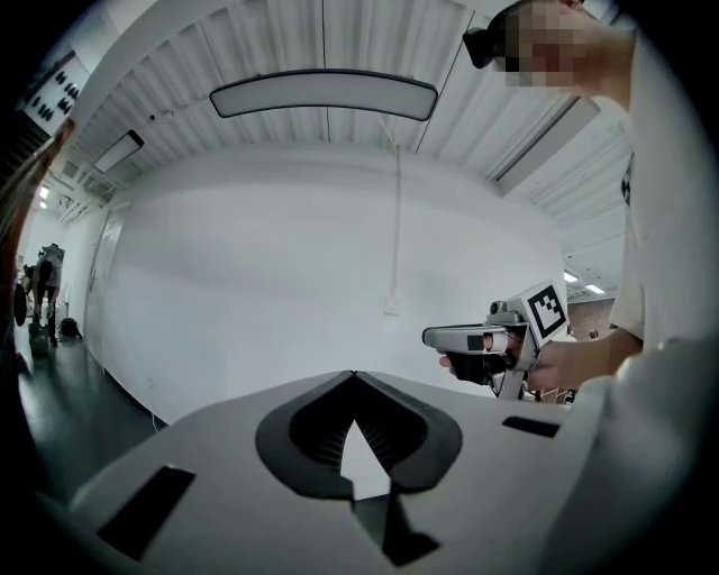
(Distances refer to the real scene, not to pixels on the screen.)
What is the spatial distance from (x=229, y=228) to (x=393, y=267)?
1.133 m

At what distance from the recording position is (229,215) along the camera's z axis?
0.990 meters

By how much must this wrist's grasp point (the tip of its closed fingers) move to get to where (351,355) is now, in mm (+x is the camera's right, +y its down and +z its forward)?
(-47, 318, 779)

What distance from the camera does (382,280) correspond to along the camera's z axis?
97.4cm

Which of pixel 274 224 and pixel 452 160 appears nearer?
pixel 274 224

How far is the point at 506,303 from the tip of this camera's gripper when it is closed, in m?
0.242

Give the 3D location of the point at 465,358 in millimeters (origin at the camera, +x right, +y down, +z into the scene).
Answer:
(155, 103, 211)

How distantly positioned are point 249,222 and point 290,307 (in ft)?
2.131

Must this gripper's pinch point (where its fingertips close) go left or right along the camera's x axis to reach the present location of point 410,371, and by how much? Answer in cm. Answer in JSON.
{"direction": "right", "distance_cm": 29.1}

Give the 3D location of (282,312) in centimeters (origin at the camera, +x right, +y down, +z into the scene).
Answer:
(-42.7, 14.2, 90.7)

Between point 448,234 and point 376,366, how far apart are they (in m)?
0.979

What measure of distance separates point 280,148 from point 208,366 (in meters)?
1.732

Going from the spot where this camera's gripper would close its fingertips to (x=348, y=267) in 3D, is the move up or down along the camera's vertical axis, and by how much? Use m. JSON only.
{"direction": "up", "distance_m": 0.168}

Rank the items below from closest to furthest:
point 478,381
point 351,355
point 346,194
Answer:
point 478,381
point 351,355
point 346,194

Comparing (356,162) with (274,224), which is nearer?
(274,224)

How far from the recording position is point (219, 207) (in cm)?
99.6

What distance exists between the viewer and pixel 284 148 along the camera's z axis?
112.2cm

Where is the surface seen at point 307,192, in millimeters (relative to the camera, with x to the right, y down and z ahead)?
(-349, -653, 1050)

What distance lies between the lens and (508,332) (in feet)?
0.578

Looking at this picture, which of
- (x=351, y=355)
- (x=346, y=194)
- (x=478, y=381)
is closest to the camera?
(x=478, y=381)

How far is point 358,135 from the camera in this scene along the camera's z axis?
3.588ft

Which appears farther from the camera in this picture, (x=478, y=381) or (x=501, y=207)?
(x=501, y=207)

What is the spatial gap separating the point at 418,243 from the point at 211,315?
1.397m

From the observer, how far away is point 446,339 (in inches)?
7.87

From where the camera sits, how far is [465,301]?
3.234ft

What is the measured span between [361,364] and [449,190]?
55.59 inches

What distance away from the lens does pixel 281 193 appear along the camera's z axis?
103.8 centimetres
